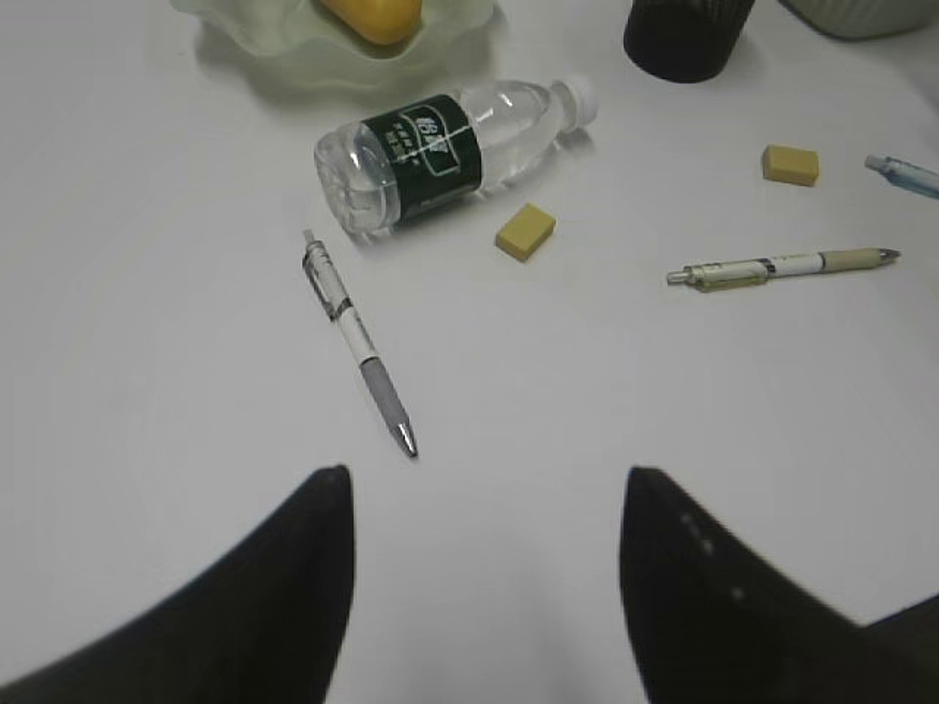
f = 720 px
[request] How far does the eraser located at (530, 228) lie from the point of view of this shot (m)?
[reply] It's 0.420 meters away.
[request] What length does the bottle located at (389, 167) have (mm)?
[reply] 175 millimeters, roughly.
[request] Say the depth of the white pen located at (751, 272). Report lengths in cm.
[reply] Around 41.8 centimeters.
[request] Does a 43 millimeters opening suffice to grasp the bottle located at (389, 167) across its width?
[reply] nope
